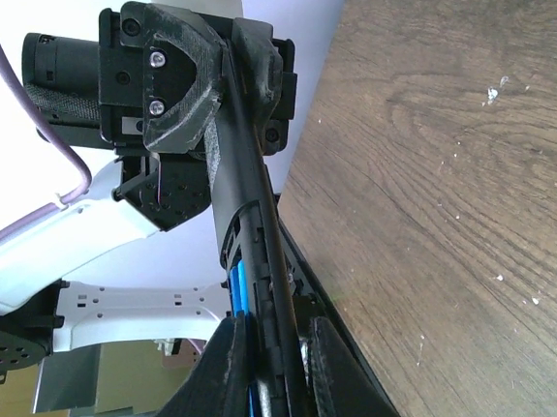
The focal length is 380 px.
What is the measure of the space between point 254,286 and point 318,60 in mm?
677

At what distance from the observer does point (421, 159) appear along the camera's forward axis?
0.408 m

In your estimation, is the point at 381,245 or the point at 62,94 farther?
the point at 381,245

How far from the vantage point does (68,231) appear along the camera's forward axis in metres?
0.321

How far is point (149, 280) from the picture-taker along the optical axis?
2.801 ft

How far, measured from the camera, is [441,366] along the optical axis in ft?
1.180

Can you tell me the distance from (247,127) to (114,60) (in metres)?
0.099

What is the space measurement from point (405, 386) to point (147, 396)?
2.184 m

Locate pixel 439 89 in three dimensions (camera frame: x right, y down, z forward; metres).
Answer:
(0.171, -0.127, 0.393)

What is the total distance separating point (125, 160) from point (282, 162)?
0.483 meters

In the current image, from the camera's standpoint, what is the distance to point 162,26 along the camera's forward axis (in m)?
0.159

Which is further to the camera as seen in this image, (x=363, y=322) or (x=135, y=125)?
(x=363, y=322)

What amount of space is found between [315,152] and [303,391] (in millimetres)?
571

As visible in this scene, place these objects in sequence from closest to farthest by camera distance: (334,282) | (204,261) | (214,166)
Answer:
(214,166) → (334,282) → (204,261)

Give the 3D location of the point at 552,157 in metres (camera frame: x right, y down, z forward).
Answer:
(0.211, -0.039, 0.281)

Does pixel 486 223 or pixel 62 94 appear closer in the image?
pixel 62 94

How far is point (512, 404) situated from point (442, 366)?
0.071 metres

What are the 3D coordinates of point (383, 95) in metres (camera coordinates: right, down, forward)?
(0.135, -0.146, 0.479)

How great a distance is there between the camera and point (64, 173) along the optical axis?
670 millimetres

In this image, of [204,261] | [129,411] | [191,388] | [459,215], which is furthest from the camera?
[129,411]

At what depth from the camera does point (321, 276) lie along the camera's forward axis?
58.0 cm

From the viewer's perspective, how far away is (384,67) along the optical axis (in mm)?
482

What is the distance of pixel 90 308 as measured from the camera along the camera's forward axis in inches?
16.46
